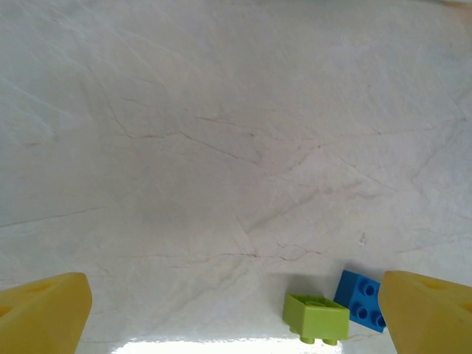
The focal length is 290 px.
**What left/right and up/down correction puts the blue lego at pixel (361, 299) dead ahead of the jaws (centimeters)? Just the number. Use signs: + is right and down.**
(+9.0, +9.2)

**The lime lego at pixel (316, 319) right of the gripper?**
yes

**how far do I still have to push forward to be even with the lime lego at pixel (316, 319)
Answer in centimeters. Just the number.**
5.4

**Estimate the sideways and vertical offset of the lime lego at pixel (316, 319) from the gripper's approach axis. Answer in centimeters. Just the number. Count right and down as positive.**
(+5.2, +8.5)

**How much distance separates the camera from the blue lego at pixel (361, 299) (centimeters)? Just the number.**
20.1

